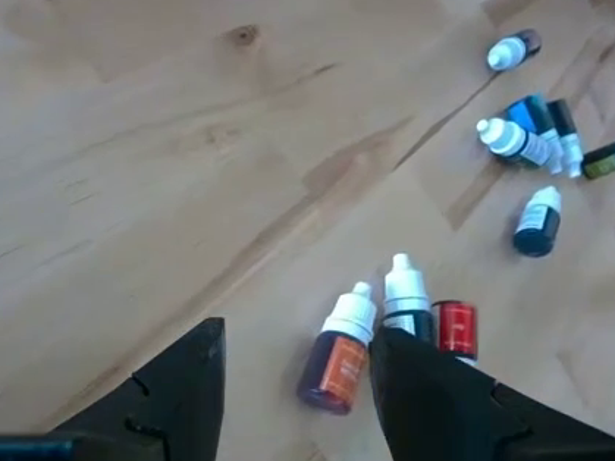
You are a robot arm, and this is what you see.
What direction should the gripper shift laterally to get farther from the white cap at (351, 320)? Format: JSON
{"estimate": "left"}
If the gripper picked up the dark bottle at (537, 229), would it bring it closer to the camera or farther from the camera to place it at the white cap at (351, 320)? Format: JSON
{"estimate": "closer"}
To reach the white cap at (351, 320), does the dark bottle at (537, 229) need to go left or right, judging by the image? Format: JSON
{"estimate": "left"}
